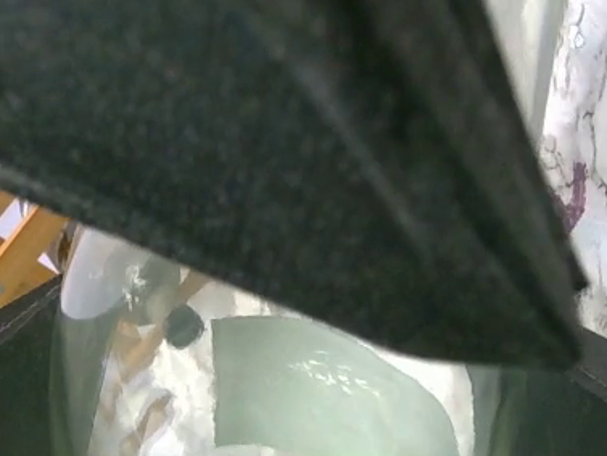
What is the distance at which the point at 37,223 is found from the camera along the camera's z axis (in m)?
0.372

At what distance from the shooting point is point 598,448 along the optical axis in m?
0.079

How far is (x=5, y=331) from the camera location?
10.2cm

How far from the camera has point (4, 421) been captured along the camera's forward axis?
98 millimetres

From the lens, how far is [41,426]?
110mm

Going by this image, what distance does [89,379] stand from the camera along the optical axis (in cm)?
9.5

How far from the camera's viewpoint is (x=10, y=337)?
0.100 meters

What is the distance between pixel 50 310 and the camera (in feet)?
0.378
